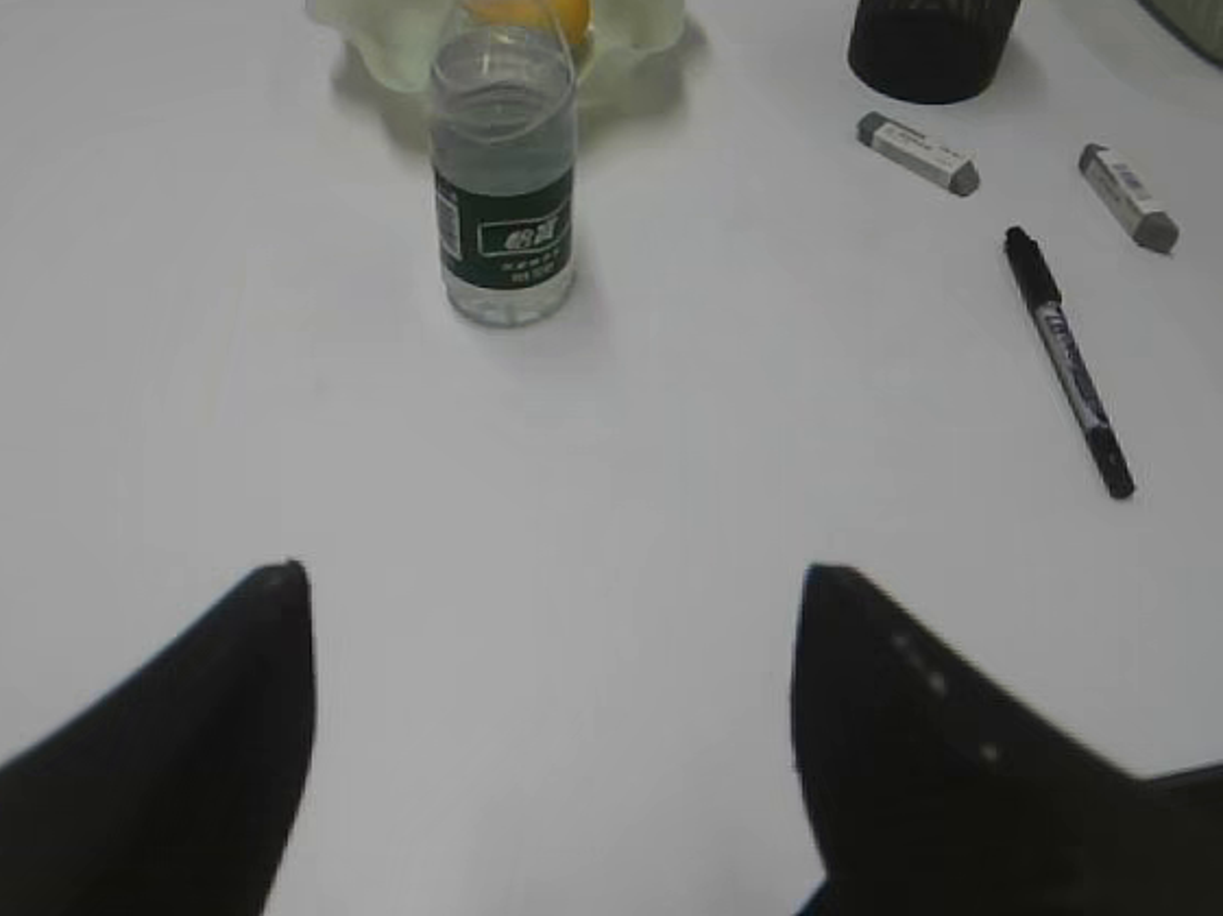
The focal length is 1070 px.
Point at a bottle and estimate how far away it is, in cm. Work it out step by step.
Pixel: (504, 125)
Edge pixels: (430, 114), (574, 114)
Apparent size = 574 - 430 = 144 px
Real size ≈ 5.4 cm
Depth = focal length · real size / apparent size = 1070 · 5.4 / 144 = 40.1 cm
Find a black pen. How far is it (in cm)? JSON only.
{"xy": [1027, 260], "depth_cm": 47.4}
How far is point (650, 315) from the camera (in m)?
0.472
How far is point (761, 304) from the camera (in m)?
0.474
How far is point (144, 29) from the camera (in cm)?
63.1
